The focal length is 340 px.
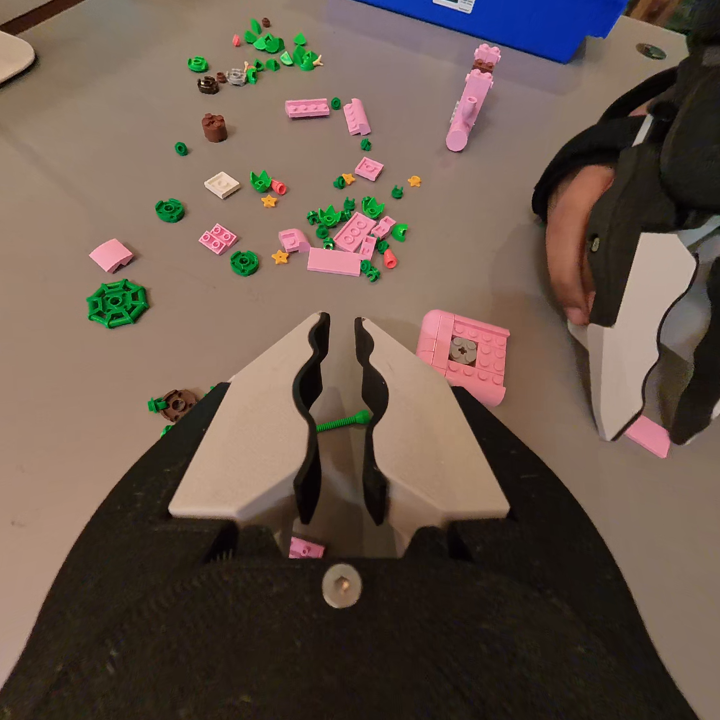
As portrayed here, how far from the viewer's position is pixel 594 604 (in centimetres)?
5.4

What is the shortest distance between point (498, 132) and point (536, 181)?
6.0 cm

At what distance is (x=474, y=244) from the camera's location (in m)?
0.232

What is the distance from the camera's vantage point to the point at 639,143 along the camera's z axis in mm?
140

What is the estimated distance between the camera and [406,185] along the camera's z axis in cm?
24.7

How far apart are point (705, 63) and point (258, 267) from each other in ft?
0.682

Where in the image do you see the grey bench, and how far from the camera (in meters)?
[55,454], 0.144 meters

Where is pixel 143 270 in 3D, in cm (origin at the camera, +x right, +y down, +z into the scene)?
(-12.4, -5.1, 18.8)

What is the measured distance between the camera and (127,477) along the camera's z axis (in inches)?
2.70

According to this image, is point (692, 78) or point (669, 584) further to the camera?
point (669, 584)

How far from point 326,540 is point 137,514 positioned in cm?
10.1

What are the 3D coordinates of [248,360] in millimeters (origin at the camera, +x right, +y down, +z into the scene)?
(-59, 0, 175)

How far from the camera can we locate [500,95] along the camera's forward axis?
31.5 cm

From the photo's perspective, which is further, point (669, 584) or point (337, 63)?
point (337, 63)

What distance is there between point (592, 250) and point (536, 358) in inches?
2.61

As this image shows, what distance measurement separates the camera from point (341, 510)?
15.2 centimetres

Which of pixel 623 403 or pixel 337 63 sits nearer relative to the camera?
pixel 623 403

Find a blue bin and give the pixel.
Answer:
(533, 2)

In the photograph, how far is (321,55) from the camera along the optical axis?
0.998 feet
